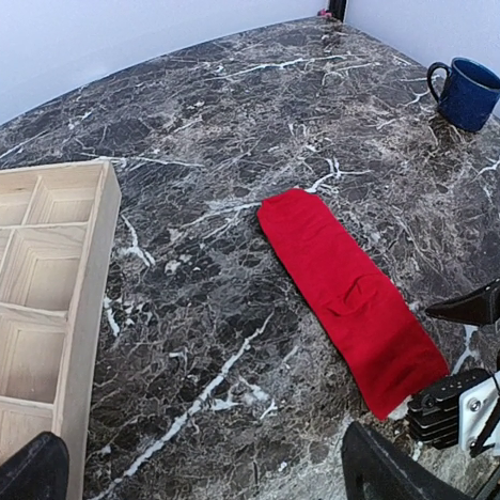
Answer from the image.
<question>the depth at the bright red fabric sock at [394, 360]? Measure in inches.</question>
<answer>10.2 inches</answer>
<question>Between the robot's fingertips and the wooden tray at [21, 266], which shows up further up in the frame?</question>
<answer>the wooden tray at [21, 266]</answer>
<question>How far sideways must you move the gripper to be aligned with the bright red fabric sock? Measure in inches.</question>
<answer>right by 6.1 inches</answer>
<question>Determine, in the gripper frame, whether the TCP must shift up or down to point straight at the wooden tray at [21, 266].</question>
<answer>down</answer>
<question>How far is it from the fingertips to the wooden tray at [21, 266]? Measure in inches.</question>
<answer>11.0 inches</answer>
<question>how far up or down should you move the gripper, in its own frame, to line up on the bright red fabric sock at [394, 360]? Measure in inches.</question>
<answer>down by 3.8 inches</answer>
